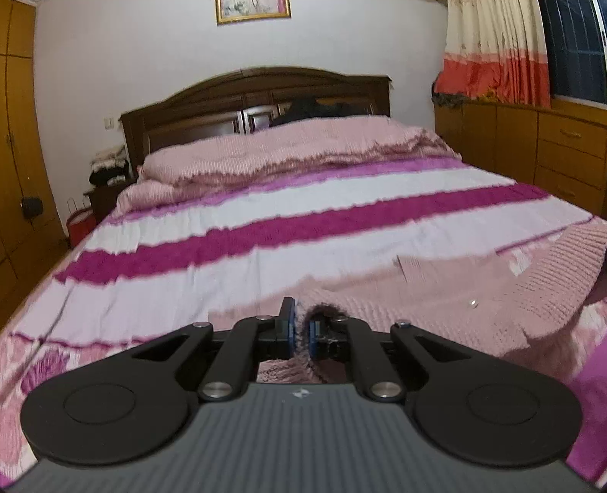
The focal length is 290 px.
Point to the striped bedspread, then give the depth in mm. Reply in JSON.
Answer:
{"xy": [265, 243], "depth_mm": 625}

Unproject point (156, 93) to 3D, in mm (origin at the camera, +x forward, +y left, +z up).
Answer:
(1732, 1115, 1153)

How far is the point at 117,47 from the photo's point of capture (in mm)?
1469

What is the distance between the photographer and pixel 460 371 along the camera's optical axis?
0.062m

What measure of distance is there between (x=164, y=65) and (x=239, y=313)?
2.145 meters

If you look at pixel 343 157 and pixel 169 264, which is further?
pixel 343 157

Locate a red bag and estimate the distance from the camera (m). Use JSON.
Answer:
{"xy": [79, 227], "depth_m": 1.543}

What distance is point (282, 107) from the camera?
1.917m

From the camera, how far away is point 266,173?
111.6 cm

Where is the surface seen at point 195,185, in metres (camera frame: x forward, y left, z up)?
(1.068, 0.432, 0.242)

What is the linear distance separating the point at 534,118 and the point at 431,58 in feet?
4.015

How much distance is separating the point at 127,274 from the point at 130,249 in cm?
17.0

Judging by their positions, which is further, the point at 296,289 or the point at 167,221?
the point at 167,221

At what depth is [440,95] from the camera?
1996 millimetres

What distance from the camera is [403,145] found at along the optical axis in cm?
123.8

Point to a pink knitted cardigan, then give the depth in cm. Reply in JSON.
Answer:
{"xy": [437, 304], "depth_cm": 36.6}

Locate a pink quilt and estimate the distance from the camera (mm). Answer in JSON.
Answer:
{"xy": [296, 151], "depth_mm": 1182}

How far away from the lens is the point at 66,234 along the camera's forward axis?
1.936m

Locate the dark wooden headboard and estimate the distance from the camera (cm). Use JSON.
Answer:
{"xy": [257, 101], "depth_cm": 189.1}

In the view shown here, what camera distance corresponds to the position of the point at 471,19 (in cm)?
146.4

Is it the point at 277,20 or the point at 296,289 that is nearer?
the point at 296,289

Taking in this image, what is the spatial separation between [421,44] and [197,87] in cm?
192.4
